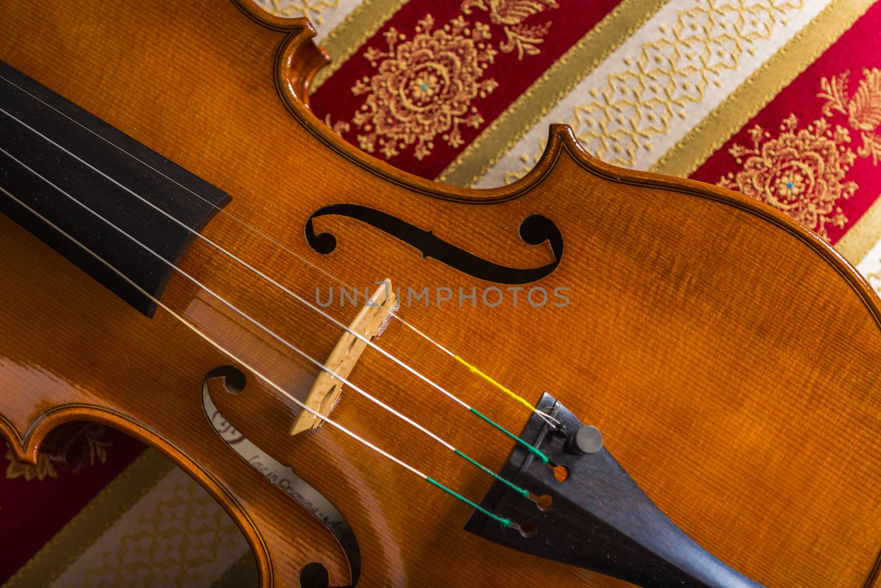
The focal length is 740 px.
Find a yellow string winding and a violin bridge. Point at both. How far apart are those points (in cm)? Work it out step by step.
Yellow string winding: at (496, 384), depth ≈ 20.1 cm
Violin bridge: at (346, 358), depth ≈ 19.8 cm
Difference in the image plane ≈ 4.1 cm
Depth difference = 20.1 − 19.8 = 0.3 cm
Distance = √(difference in the image plane² + depth difference²) = √(4.1² + 0.3²) = 4.1 cm
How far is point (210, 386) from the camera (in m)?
0.21
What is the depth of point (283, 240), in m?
0.21
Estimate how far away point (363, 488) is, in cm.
20.5
